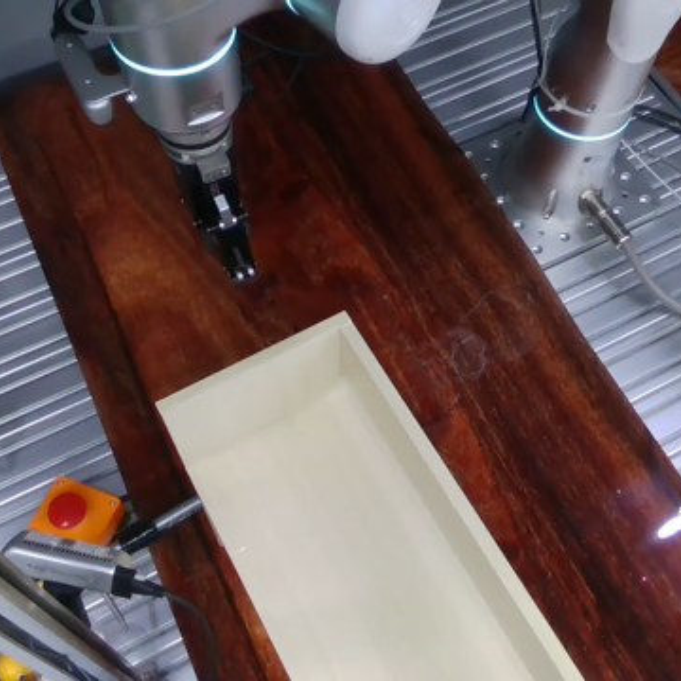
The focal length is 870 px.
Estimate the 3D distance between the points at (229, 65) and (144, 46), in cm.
8.5
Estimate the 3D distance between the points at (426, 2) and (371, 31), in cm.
5.3
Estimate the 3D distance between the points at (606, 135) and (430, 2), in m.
0.498
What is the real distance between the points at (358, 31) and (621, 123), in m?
0.556
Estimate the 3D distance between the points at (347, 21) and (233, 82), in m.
0.149
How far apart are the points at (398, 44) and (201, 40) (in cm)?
15.0
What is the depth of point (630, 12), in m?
0.889
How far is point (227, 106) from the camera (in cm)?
74.6
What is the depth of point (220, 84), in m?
0.717
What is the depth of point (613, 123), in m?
1.063
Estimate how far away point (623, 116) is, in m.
1.060
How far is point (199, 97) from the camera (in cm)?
71.2
